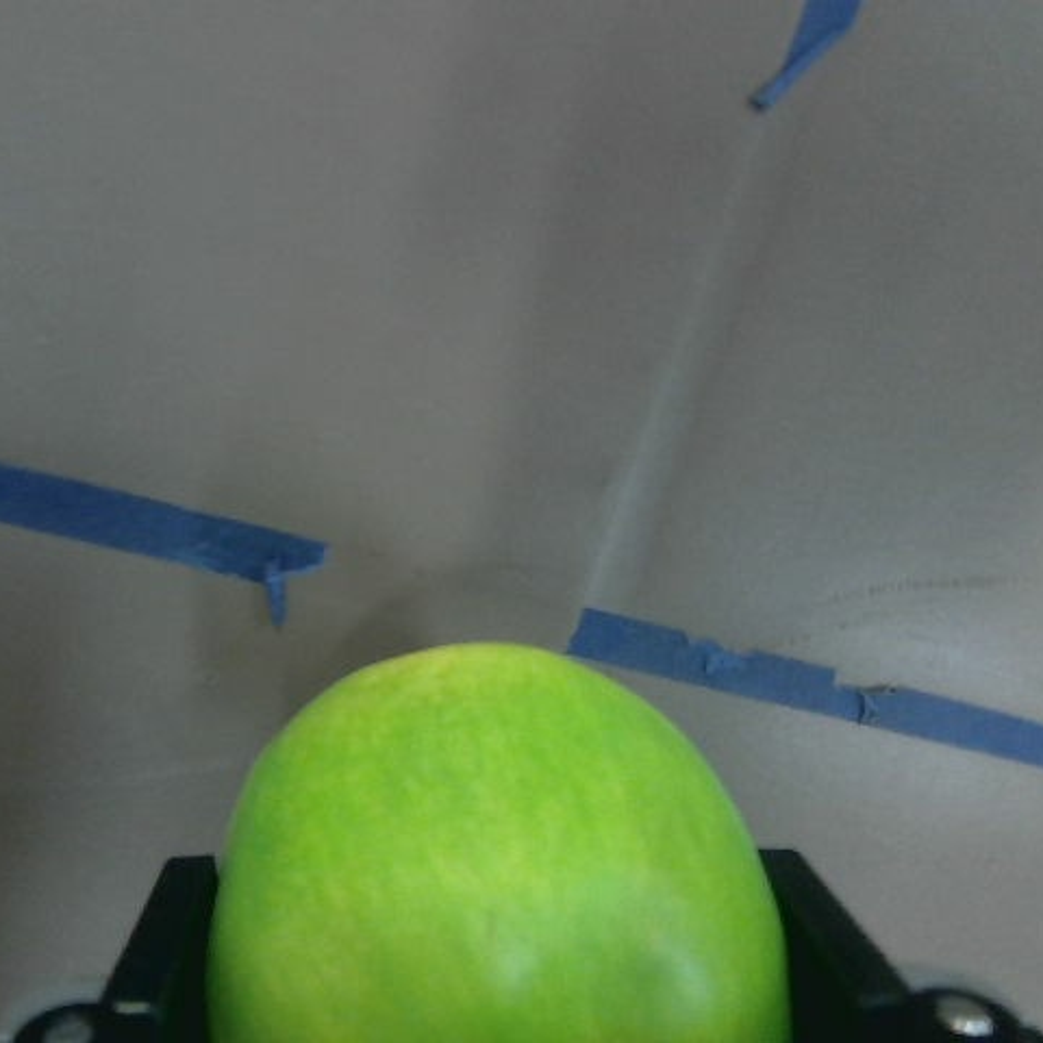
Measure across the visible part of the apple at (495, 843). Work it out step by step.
Actual size: about 7.5 cm
Edges: (227, 843), (752, 843)
Apparent size = 752 - 227 = 525 px
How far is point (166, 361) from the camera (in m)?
0.165
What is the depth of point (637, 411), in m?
0.184
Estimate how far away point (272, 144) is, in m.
0.161
